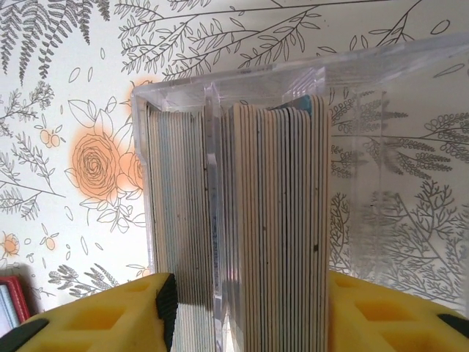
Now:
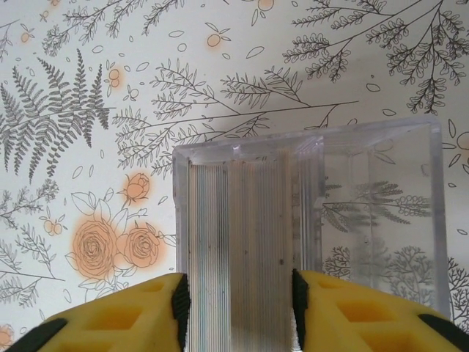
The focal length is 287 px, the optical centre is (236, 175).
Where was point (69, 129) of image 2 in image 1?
[62, 18]
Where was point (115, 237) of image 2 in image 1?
[118, 156]
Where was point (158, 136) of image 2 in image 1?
[172, 32]
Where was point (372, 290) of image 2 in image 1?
on the gripper
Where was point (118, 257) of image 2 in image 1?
[121, 177]
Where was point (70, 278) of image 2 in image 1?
[71, 195]
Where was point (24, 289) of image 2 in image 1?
[25, 201]
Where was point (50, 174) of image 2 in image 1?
[43, 75]
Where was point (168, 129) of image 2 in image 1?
[185, 24]
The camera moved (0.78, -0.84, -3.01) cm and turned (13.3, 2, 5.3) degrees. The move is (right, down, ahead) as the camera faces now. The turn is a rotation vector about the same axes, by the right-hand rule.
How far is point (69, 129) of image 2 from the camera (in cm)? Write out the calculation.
Same point in image 1: (62, 18)
Lens distortion: small
Corrected for the turn = (62, 18) rotated by (-13.3, -2, -5.3) degrees = (54, 109)
Shift in y = 109 − 129 = -20 px
Pixels from centre = 109 − 175 = -66 px
Depth = (focal length × move down − pixels from centre × move ahead) / shift = (287 × (-0.84) − (-66) × (-3.01)) / (-20) = (-241.08 − 198.66) / (-20) = -439.74 / (-20) = 22.0 cm
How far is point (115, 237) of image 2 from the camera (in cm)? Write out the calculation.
Same point in image 1: (118, 156)
Lens distortion: small
Corrected for the turn = (118, 156) rotated by (-13.3, -2, -5.3) degrees = (106, 235)
Shift in x = 106 − 115 = -9 px, too small to triangulate
Depth ≈ 19.6 cm
